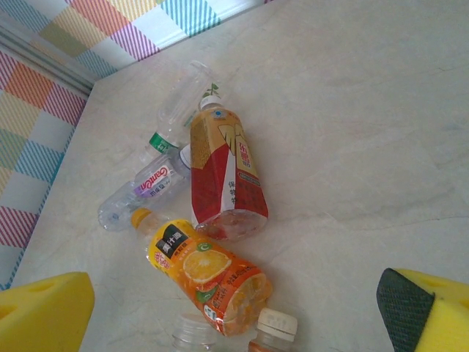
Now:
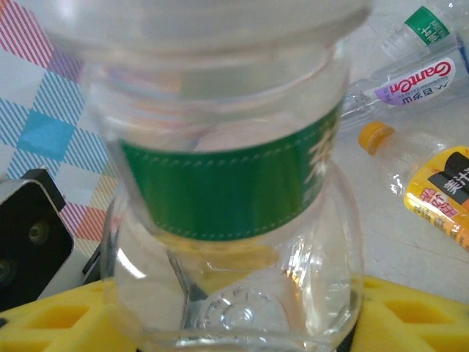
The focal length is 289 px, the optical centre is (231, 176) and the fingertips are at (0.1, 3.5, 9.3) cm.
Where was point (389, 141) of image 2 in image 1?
[145, 222]
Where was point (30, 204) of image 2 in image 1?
out of view
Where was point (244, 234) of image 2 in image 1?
out of view
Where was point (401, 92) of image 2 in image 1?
[148, 188]
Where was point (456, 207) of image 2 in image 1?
[169, 262]
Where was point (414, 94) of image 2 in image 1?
[155, 188]
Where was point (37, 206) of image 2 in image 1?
out of view
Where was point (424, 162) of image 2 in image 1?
[155, 233]
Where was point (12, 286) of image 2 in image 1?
out of view
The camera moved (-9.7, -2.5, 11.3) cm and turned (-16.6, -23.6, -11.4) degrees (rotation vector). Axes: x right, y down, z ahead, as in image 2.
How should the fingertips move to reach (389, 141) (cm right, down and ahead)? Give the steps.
In image 1: (145, 222)
Lens distortion: small
Without the rotation = (145, 222) rotated by (16.6, 23.6, 11.4) degrees = (268, 131)
Disparity in x = 268 - 389 = -121 px
Pixels from centre = 268 - 231 = 37 px
Depth = (focal length * move right - pixels from centre * move ahead) / disparity = (289 * (-9.7) - 37 * 11.3) / (-121) = (-2803.3 - 418.1) / (-121) = -3221.4 / (-121) = 26.6 cm
Right of the camera ≈ 14.7 cm
Down from the camera ≈ -3.3 cm
From the fingertips = (right, down, depth) - fingertips = (14.7, -3.3, 26.6) - (0.1, 3.5, 9.3) = (14.6, -6.8, 17.3) cm
Between the fingers? no
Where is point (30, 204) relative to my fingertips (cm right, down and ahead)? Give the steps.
In image 1: out of view, so can't triangulate
Depth ≈ 11.4 cm
Right of the camera = (x - centre x) * depth / focal length = (30 - 231) * 11.4 / 289 = -7.9 cm
Down from the camera = (y - centre y) * depth / focal length = (204 - 176) * 11.4 / 289 = 1.1 cm
From the fingertips = (right, down, depth) - fingertips = (-7.9, 1.1, 11.4) - (0.1, 3.5, 9.3) = (-8.0, -2.4, 2.1) cm
Between the fingers? no
